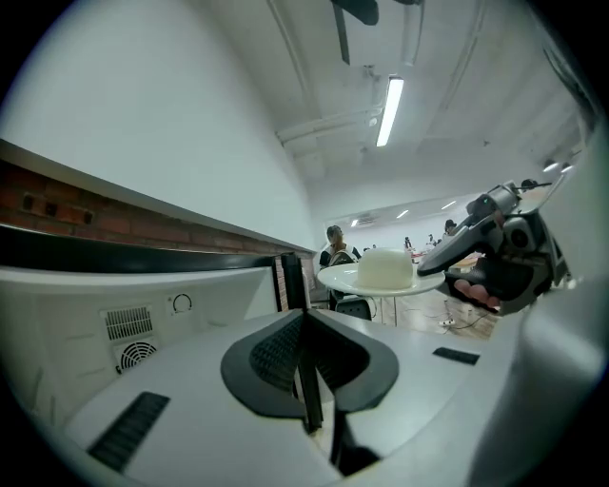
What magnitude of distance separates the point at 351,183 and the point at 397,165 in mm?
1223

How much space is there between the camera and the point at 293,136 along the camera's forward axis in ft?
5.298

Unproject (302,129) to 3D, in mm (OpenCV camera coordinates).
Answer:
(-21, -1422, 1534)

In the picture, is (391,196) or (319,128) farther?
(391,196)

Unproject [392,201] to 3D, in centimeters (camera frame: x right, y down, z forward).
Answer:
(202.4, -95.2, 291.2)

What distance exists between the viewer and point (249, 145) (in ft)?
2.842

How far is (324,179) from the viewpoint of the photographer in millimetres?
3195

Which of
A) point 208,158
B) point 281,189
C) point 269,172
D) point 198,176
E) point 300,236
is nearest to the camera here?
point 198,176

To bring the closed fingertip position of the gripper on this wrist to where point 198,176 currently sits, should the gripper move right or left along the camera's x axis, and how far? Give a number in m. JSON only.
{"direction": "left", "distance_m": 0.405}

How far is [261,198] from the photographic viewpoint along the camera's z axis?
0.957 m

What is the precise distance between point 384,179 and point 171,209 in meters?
3.686

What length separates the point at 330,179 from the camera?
316.8 centimetres

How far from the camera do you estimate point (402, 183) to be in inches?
111.16

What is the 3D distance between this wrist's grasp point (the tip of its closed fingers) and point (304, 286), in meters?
0.173

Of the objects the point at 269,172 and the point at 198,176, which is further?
the point at 269,172

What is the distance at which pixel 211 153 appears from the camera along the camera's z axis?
51.2 centimetres

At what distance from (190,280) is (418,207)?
5.148 meters

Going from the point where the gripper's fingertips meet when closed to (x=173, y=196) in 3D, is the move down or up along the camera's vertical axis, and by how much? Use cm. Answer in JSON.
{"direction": "up", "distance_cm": 19.6}

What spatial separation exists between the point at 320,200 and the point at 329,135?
145.8 centimetres

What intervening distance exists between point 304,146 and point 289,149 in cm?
25.4

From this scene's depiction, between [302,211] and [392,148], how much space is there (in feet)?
8.277

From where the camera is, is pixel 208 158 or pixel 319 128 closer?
pixel 208 158

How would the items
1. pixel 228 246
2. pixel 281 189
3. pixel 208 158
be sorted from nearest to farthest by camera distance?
pixel 208 158 < pixel 228 246 < pixel 281 189

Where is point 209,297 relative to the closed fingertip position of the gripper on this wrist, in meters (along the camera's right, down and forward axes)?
(-0.222, 0.071, 0.172)

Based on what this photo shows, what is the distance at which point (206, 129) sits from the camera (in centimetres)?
47.3

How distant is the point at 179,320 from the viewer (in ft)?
0.747

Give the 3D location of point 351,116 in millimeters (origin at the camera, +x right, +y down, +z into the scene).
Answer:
(583, -1545, 1371)
